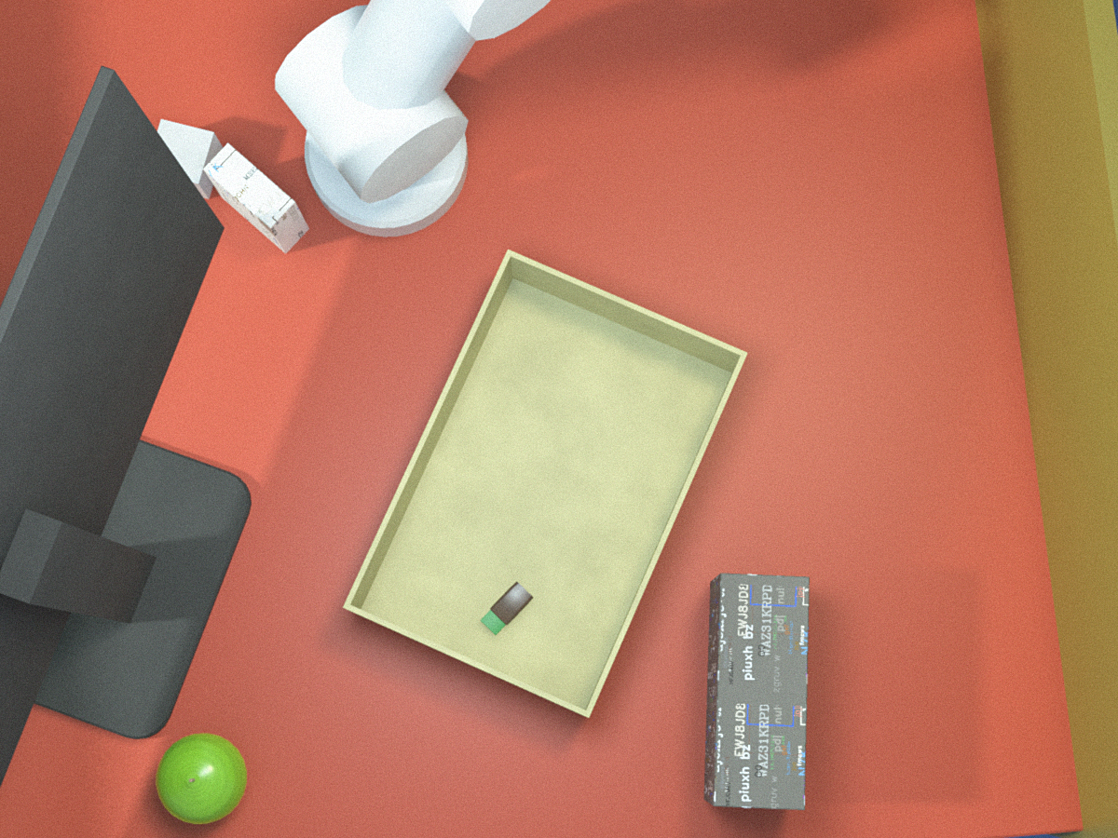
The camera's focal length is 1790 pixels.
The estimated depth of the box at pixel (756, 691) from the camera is 1.31 metres.
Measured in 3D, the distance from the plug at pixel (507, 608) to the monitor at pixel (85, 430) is 0.37 metres.
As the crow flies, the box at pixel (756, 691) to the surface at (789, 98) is 0.49 metres.
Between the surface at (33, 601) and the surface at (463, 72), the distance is 0.59 metres.
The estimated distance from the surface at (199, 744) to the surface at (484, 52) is 0.60 metres.
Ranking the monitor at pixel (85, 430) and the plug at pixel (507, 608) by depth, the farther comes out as the plug.
